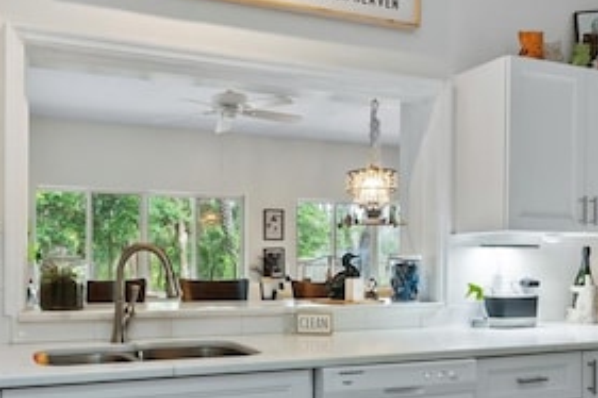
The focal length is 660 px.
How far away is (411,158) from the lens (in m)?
3.45

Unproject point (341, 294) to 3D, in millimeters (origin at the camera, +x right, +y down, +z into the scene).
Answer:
(224, 536, 3617)

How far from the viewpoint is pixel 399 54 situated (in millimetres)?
3258

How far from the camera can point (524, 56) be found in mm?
3372

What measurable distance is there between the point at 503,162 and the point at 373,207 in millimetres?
2325

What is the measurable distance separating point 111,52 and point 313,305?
138cm

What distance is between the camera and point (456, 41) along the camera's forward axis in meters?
3.43

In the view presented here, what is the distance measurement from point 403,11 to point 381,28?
5.0 inches

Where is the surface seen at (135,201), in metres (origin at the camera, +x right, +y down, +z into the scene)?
(-1.93, 0.04, 7.58)

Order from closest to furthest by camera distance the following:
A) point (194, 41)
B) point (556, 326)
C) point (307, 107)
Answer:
1. point (194, 41)
2. point (556, 326)
3. point (307, 107)

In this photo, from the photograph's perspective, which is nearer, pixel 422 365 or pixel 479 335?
pixel 422 365

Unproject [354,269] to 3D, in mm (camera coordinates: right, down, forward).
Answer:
(290, 395, 3618)

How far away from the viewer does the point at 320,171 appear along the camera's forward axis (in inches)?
341

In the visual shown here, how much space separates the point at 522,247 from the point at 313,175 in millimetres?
5187

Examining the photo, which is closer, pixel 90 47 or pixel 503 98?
pixel 90 47

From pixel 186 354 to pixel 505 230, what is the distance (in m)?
1.53

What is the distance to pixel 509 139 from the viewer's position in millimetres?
3088

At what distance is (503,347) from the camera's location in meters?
2.50

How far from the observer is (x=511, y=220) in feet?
9.97

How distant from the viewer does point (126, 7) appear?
2.63m

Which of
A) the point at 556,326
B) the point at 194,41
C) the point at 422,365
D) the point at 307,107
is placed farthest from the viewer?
the point at 307,107

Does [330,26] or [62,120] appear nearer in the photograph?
[330,26]

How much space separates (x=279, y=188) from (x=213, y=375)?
6504mm
